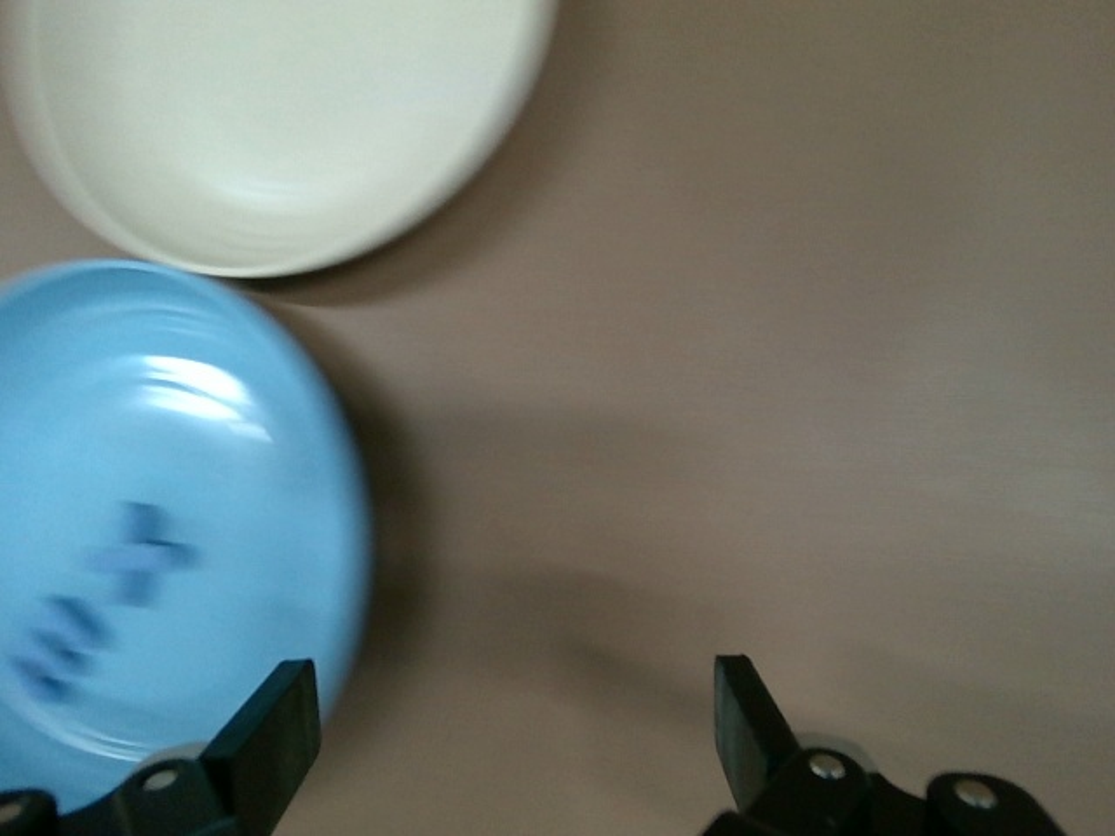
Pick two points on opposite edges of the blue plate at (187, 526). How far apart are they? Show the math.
Physical size: about 17.2 cm
Edges: (185, 274), (185, 741)
Size in pixels = 741 - 274 = 467 px
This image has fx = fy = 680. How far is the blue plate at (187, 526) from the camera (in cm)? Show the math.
Depth = focal length * physical size / size in pixels = 680 * 17.2 / 467 = 25.0 cm
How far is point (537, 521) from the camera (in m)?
0.233
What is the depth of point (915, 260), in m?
0.215
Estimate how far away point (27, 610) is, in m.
0.264
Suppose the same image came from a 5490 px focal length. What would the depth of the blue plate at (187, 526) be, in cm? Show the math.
Depth = focal length * physical size / size in pixels = 5490 * 17.2 / 467 = 202.2 cm
